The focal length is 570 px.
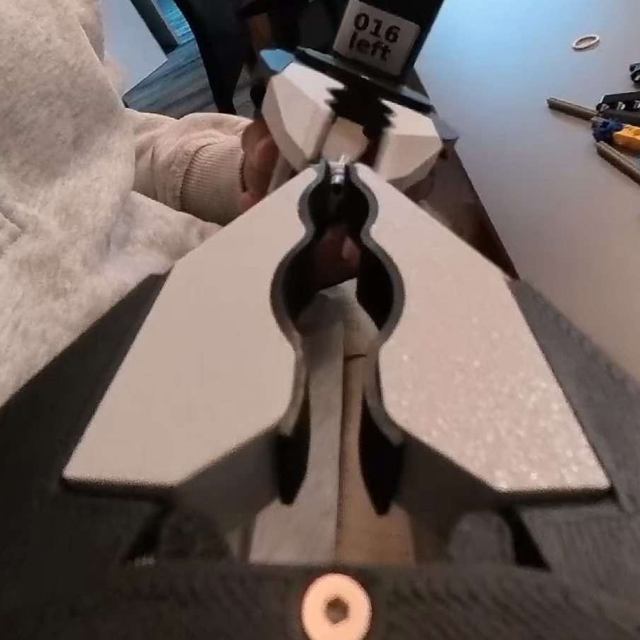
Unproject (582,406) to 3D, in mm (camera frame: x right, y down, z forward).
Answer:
(34, 10, 75)

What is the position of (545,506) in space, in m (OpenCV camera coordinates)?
(0.025, 0.019, 0.067)

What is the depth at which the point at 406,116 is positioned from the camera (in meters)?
0.22

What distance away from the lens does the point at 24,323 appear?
18.3 cm

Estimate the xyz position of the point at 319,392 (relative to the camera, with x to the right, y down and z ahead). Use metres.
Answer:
(0.001, 0.028, 0.262)

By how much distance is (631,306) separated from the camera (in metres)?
0.21

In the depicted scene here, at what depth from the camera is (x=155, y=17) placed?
14.350 feet

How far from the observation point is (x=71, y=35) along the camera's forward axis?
238 millimetres

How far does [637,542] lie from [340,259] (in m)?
0.21

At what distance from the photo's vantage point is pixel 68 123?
23.7 centimetres

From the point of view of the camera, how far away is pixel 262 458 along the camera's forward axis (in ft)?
0.24

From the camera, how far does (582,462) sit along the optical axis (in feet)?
0.23

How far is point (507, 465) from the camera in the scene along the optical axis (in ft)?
0.23
